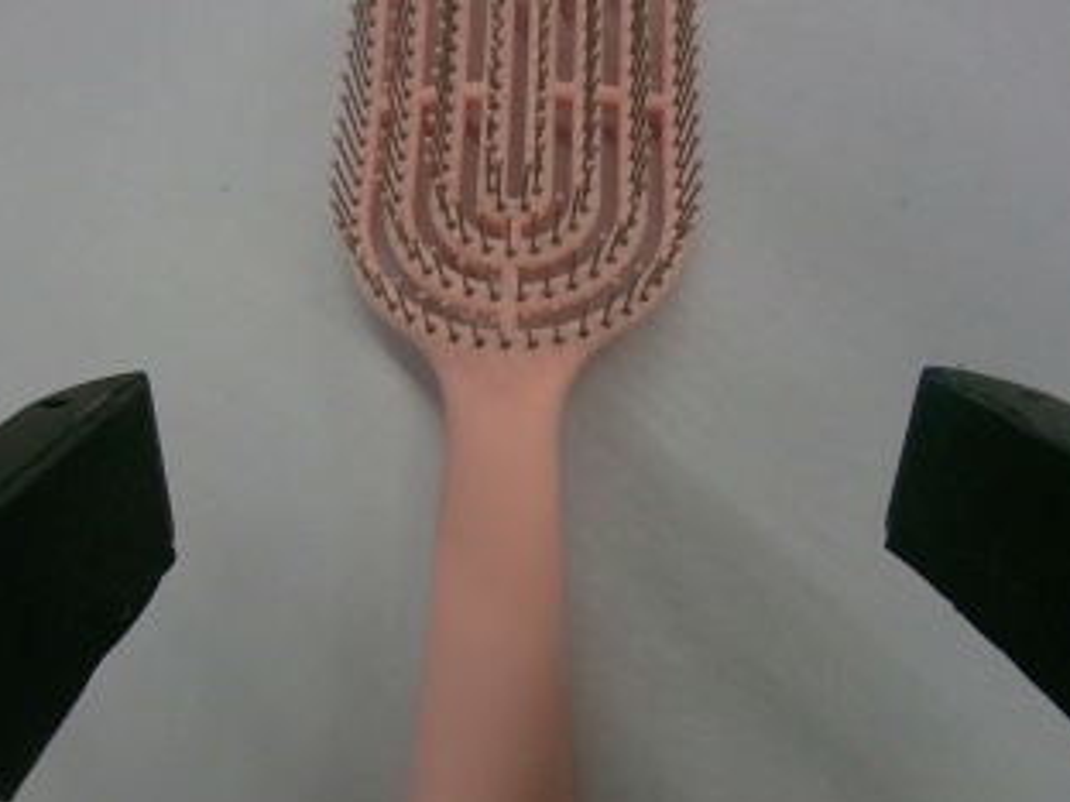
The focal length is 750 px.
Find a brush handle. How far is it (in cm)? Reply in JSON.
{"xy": [495, 738], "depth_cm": 12.0}
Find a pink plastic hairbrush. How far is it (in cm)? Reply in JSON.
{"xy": [519, 135], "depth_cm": 15.4}
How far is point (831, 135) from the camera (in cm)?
16.0
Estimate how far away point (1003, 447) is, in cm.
7.5
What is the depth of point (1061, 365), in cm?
14.7
